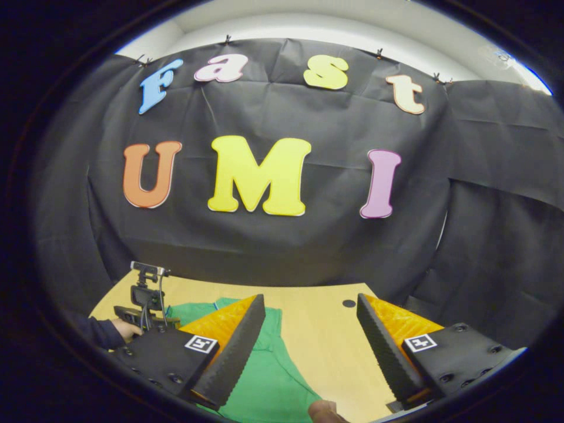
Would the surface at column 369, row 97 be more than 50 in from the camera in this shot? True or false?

False

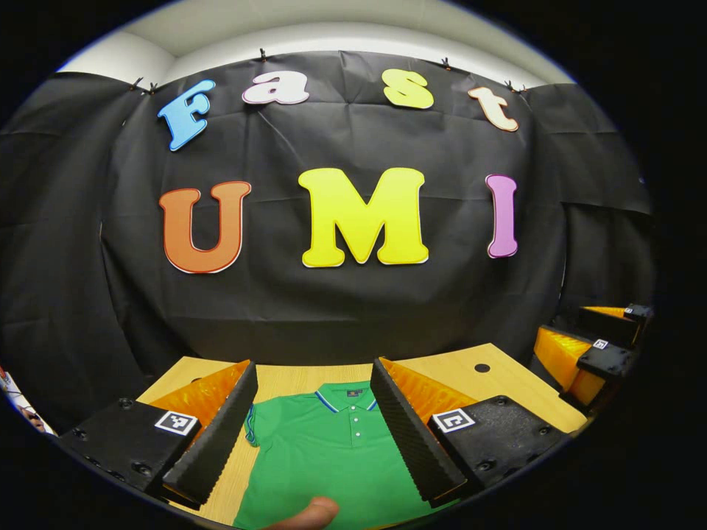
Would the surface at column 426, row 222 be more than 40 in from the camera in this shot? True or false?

False

